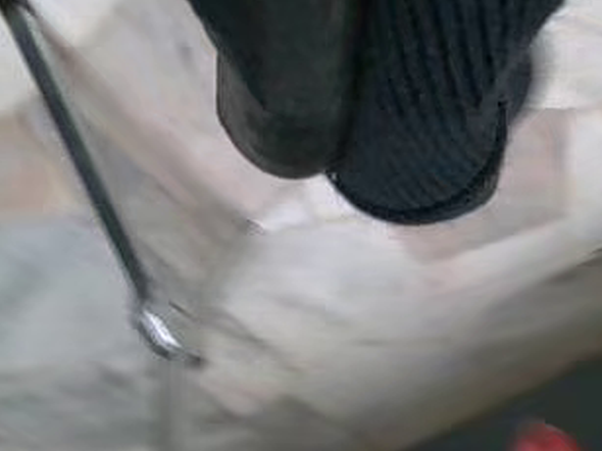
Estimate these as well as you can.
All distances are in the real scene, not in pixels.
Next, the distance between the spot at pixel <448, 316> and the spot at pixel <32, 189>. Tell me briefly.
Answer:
roughly 0.600 meters
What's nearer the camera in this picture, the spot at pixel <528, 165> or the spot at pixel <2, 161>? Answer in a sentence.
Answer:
The spot at pixel <2, 161> is the nearer one.
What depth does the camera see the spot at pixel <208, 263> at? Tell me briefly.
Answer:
Depth: 0.981 meters.
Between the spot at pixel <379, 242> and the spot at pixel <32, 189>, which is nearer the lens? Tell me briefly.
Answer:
Going with the spot at pixel <32, 189>.
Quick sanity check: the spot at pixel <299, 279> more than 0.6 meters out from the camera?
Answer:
Yes.
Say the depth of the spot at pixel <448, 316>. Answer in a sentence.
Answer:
The spot at pixel <448, 316> sits about 1.130 meters away.
